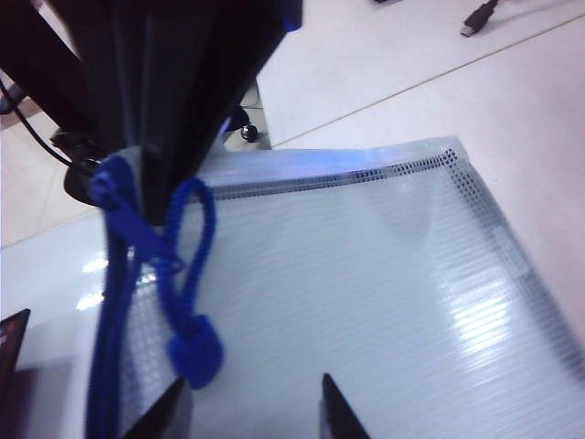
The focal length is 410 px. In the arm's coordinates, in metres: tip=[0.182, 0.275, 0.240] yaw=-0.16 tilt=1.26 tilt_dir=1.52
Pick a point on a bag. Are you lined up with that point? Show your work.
Bag: pixel (366, 294)
Going straight down, the gripper lands: below the picture
Gap right in the picture ≈ -0.003 m
Gap up in the picture ≈ 0.123 m
Picture right, in the arm's axes = (cos(yaw), sin(yaw)) = (cos(-0.16), sin(-0.16)) = (0.987, -0.159)
Picture up, in the arm's axes = (-sin(yaw), cos(yaw)) = (0.159, 0.987)
Move = gap right · picture right + gap up · picture up = -0.003 · (0.987, -0.159) + 0.123 · (0.159, 0.987) = (0.017, 0.122) m
Target = tip + move = (0.182, 0.275) + (0.017, 0.122) = (0.199, 0.397) m
Length of the move = √(0.017² + 0.122²) = 0.123 m
Lined up (within 0.02 m)? 0.123 ≥ 0.02, so no
